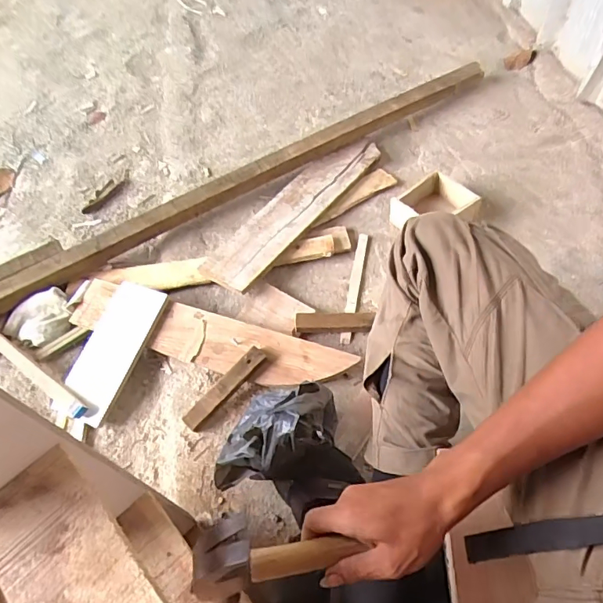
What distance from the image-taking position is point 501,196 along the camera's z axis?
1.06 meters

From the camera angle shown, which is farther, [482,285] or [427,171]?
[427,171]

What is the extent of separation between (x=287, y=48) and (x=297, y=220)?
0.77 metres

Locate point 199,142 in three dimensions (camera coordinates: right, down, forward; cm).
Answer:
(-26.9, -42.0, 125.7)

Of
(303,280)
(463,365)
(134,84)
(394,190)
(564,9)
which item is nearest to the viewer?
(463,365)

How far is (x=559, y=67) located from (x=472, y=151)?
16.41 inches

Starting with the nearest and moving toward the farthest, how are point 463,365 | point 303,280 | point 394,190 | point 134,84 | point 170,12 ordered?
point 463,365 < point 303,280 < point 394,190 < point 134,84 < point 170,12

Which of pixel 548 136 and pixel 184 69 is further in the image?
pixel 184 69

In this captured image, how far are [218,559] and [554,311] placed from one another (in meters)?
0.40

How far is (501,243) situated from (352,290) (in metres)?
0.38

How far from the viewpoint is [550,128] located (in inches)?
45.95

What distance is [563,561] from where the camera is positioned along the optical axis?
38.7 cm

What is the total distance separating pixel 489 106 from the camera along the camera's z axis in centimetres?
123.3

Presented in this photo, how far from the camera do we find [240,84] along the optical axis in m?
1.39

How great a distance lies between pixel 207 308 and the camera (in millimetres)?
950

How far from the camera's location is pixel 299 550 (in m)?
0.41

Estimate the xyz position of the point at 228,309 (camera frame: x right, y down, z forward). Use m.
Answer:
(-0.144, 0.016, 0.939)

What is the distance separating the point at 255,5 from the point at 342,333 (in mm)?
1316

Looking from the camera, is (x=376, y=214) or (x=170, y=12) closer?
(x=376, y=214)

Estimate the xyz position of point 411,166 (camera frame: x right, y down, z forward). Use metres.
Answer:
(0.264, -0.325, 1.146)

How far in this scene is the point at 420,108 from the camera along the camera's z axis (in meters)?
1.20

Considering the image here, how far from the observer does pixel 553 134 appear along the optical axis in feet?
3.79

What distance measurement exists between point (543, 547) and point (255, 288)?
2.167ft
